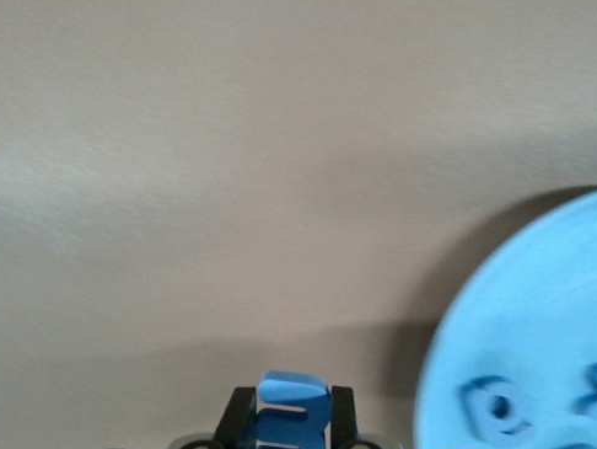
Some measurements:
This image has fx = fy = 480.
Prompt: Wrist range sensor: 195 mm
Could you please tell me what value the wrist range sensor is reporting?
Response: The wrist range sensor is reporting 195 mm.

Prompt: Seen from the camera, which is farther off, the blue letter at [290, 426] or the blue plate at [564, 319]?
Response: the blue plate

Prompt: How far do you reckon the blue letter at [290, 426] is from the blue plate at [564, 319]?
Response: around 5.3 inches

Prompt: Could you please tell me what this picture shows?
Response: It shows a plain greyish-beige surface with part of a round light blue object at the lower right and a blue and black gripper at the bottom edge.

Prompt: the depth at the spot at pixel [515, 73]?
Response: around 7.9 inches

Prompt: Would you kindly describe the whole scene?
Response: A smooth, slightly shiny greyish-beige surface fills most of the view, with soft shadows across it. A round light blue object with small blue shapes on it is partly visible at the lower right. The blue and black tips of a gripper show at the bottom edge.

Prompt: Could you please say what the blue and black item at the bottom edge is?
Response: It appears to be the robot's own gripper.

